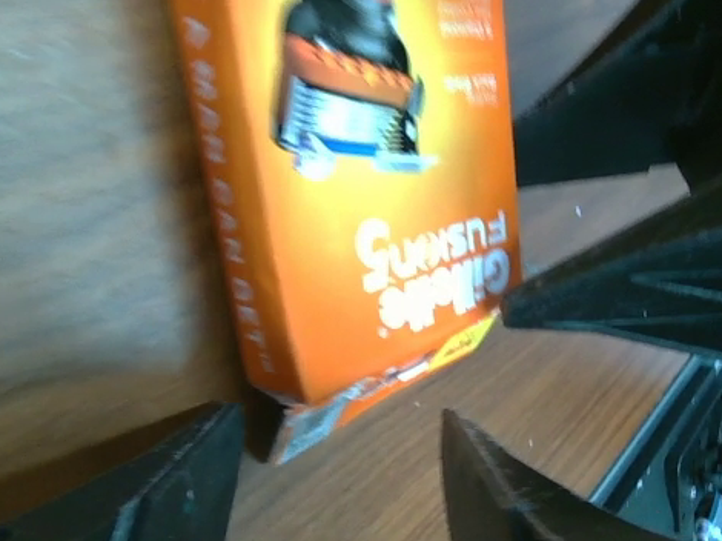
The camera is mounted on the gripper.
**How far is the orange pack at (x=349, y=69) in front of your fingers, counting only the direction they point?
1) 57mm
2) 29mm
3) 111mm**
1)

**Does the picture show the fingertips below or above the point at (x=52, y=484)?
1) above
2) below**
1)

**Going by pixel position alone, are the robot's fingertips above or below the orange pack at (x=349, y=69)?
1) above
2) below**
2)

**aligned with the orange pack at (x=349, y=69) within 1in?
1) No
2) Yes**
1)

